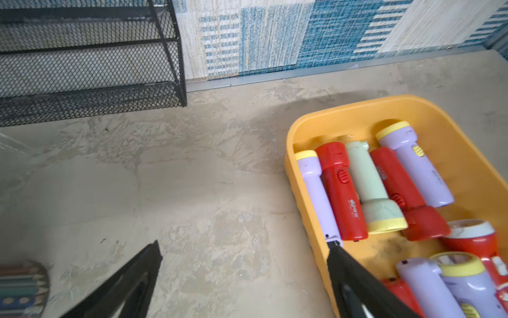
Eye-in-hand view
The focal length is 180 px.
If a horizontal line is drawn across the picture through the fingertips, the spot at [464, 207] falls above it.
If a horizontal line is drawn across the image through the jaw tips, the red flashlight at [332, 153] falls above it.
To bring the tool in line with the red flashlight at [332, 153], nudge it right.
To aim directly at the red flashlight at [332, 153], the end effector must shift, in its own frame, down.
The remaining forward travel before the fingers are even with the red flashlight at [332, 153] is 16.2 cm.
